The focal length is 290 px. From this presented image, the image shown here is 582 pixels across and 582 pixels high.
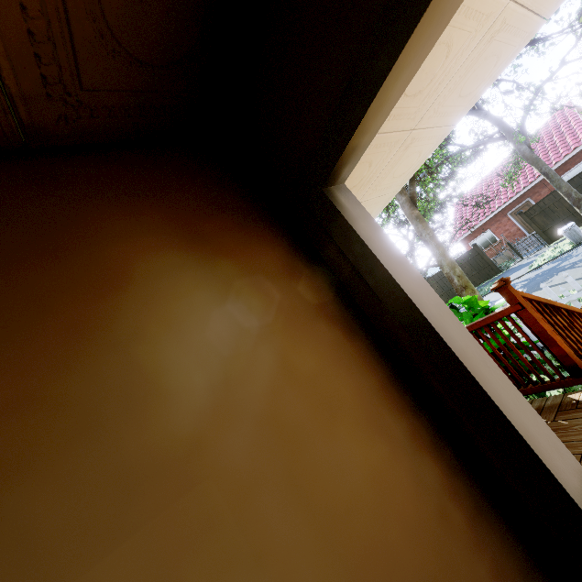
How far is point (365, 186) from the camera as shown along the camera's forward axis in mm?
3367

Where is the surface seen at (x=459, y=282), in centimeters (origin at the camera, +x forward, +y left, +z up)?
(953, -547, 27)

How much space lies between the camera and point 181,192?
1302 mm

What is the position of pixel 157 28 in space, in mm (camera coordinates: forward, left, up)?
(1048, 478, 935)

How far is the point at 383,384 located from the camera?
47.1 inches

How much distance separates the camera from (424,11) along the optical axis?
774 mm

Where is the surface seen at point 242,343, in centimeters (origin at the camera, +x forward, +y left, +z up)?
(106, 18, -19)

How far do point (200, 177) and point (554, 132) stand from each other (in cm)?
2962

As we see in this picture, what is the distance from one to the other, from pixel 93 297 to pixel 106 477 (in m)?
0.53

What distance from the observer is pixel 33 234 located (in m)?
0.98

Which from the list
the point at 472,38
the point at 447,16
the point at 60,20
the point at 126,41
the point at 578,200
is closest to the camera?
the point at 447,16

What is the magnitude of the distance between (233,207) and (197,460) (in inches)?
40.3

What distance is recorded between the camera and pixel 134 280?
1029mm

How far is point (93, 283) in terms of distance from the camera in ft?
3.20

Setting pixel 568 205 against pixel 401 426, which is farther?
pixel 568 205

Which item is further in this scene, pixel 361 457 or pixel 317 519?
pixel 361 457

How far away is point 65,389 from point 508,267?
939 inches

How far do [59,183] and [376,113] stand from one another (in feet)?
3.92

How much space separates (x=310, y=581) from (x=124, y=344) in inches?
33.9

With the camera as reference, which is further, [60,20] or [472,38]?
[472,38]

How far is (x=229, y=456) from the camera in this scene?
87 centimetres

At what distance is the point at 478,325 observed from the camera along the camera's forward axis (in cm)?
296

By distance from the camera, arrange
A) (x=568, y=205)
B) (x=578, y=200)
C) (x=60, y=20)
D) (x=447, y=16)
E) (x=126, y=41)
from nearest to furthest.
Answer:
(x=447, y=16)
(x=60, y=20)
(x=126, y=41)
(x=578, y=200)
(x=568, y=205)
